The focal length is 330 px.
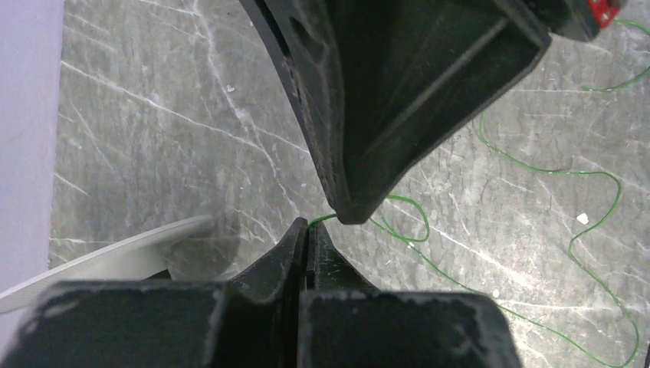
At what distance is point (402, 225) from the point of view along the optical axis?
13.64 inches

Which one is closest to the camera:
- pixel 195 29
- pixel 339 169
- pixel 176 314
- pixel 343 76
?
pixel 176 314

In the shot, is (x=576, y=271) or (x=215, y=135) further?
(x=215, y=135)

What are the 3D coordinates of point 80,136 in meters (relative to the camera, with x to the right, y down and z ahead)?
(-0.325, -0.066, 0.436)

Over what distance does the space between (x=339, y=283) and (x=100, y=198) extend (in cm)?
46.6

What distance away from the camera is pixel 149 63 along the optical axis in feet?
1.331

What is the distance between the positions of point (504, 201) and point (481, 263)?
6.6 cm

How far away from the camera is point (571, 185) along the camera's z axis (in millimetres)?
308

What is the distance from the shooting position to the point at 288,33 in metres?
0.068

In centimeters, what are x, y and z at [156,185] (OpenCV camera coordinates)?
(-21.0, 0.0, 41.3)

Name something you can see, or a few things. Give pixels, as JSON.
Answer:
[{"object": "cable", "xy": [571, 172]}]

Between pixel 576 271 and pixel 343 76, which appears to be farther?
pixel 576 271

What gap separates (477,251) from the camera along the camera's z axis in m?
0.331

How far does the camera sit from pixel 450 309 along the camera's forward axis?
0.033 m

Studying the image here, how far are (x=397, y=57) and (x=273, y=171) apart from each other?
307mm

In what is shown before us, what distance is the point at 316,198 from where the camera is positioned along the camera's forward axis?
366mm

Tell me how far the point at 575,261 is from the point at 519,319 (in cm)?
7.7

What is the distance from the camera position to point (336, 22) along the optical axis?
0.198 ft
